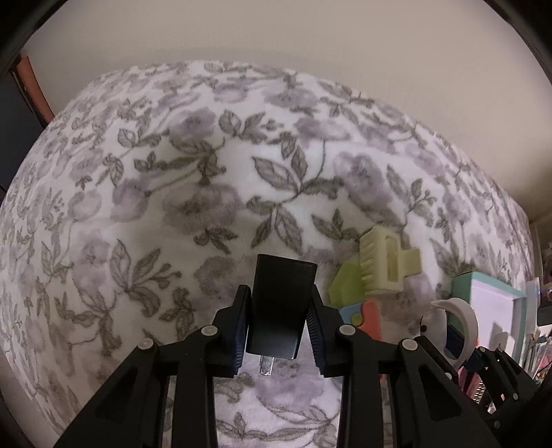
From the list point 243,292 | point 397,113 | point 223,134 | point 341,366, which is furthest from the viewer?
point 397,113

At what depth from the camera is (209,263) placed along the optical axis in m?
0.163

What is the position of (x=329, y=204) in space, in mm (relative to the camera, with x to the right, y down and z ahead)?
(50, -29, 189)

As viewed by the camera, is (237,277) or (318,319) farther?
(237,277)

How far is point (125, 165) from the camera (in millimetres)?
191

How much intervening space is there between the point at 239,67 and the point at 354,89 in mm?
197

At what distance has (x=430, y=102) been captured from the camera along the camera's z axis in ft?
0.760

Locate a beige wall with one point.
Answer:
[311, 41]

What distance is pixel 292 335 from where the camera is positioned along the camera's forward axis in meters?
0.102

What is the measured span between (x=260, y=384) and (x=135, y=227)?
0.174 meters

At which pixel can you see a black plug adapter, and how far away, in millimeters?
[281, 307], 102 millimeters

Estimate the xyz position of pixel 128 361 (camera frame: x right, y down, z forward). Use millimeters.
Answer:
(-53, 45, 53)

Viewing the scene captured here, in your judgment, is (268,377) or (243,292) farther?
(268,377)

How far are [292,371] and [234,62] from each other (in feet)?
1.487

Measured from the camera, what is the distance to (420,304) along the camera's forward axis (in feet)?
0.532

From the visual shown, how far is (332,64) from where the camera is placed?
252 millimetres

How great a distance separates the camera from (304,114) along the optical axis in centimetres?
23.2

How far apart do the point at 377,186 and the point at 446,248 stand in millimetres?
112

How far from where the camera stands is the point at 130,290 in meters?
0.148

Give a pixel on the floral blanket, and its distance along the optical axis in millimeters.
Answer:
(173, 207), 177 millimeters
